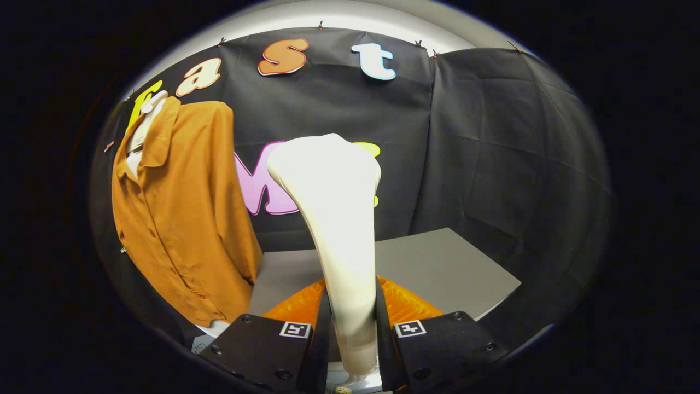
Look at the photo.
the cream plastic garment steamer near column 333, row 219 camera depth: 108 mm
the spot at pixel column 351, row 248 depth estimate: 108 mm
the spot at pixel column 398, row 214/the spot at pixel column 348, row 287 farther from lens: The spot at pixel column 398, row 214
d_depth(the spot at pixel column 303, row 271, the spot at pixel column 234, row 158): 102 mm
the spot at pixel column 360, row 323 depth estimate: 100 mm
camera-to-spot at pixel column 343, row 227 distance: 109 mm
